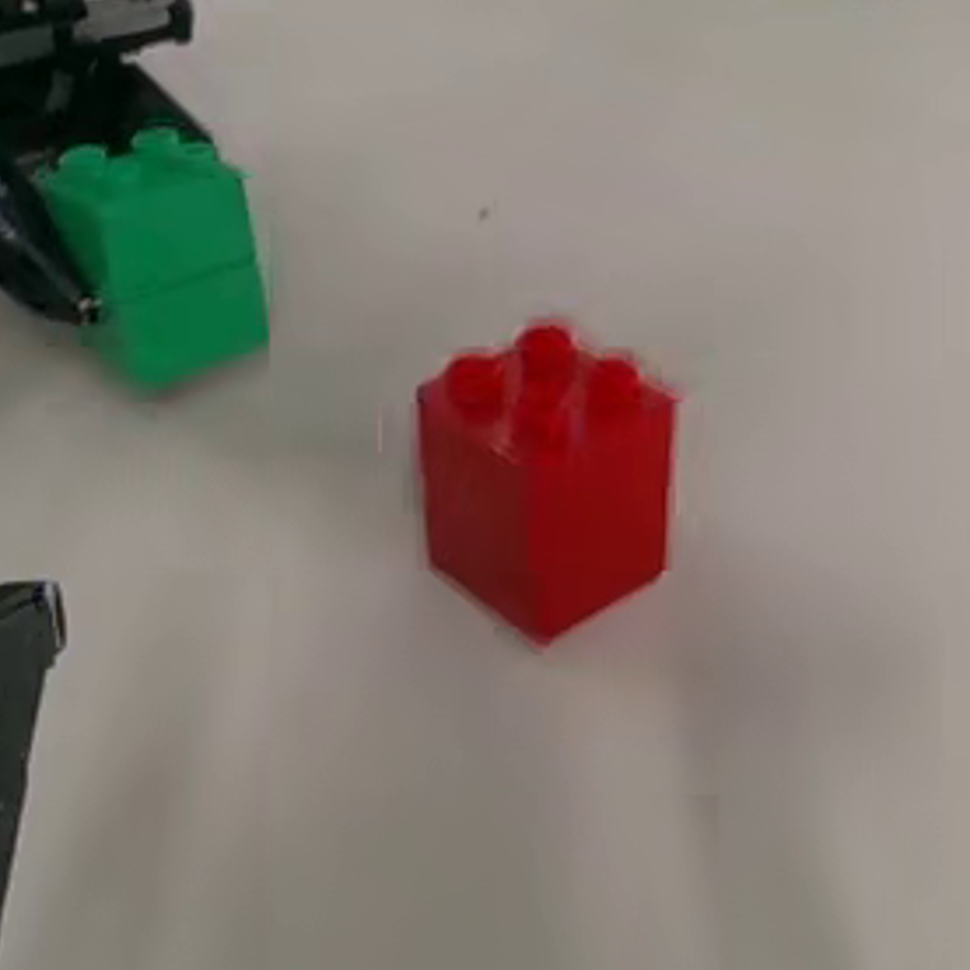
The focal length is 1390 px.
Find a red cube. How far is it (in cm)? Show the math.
Position in the image: (544, 435)
Edge pixels: (546, 323), (546, 639)
Span in the image = 639 - 323 = 316 px
Real span ~ 5.2 cm
Depth = focal length * real span / span in the image = 1390 * 5.2 / 316 = 22.9 cm
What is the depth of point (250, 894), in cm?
18.7
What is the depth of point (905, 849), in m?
0.19
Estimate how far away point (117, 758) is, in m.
0.21
